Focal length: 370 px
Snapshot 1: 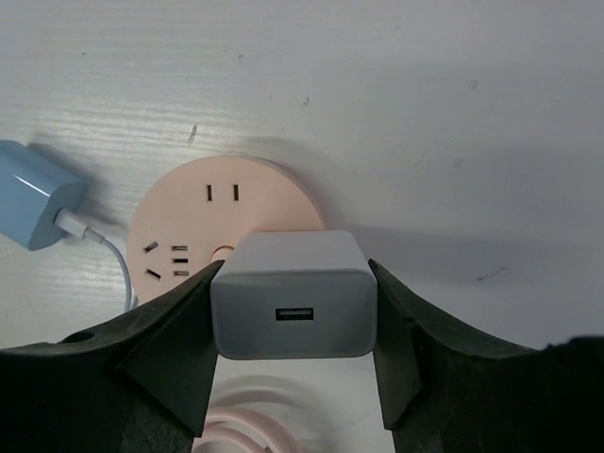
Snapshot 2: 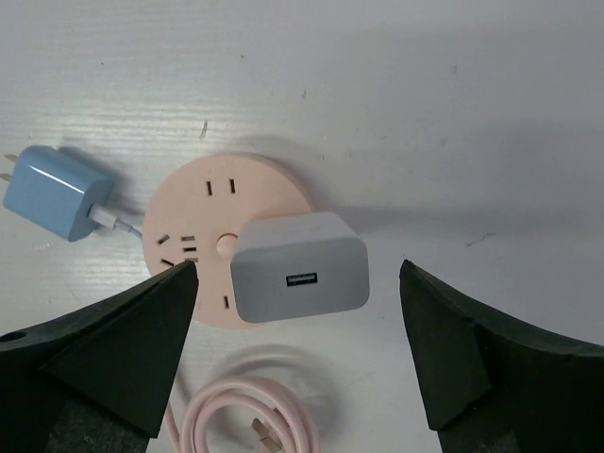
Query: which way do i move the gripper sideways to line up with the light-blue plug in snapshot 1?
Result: Left
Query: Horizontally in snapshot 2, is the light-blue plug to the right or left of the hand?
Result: Left
